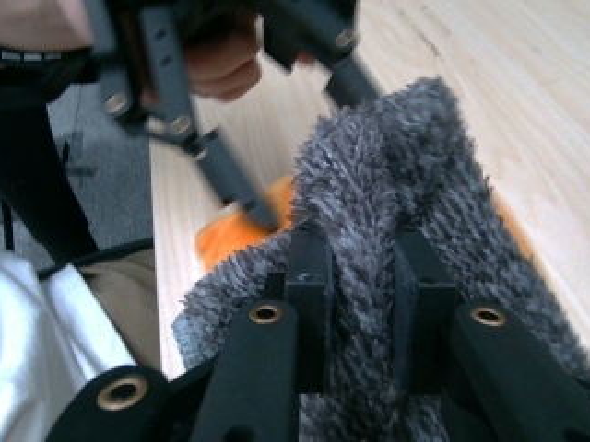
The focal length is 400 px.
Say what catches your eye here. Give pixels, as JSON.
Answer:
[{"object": "grey cloth", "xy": [384, 174]}]

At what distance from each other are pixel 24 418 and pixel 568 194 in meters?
0.364

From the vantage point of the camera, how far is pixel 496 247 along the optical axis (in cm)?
8.7

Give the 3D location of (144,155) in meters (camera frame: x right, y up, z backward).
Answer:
(-0.495, 0.217, -1.348)

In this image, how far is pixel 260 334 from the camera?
0.063 m

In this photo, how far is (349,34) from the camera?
14.7 centimetres

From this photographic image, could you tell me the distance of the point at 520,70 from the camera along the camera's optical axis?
1.079ft

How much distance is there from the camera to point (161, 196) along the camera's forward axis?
0.983 feet

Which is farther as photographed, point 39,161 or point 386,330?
point 39,161

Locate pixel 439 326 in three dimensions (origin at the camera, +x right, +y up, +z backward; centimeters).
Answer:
(2.6, -1.9, -7.0)

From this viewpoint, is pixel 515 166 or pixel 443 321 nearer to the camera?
pixel 443 321

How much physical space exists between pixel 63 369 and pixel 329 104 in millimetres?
281

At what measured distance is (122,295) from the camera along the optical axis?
34.2 centimetres

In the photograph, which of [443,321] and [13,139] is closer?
[443,321]

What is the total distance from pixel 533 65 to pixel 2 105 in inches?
17.17

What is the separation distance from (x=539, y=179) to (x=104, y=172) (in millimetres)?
1328

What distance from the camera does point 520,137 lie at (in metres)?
0.286

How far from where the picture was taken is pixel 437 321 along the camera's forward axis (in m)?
0.070
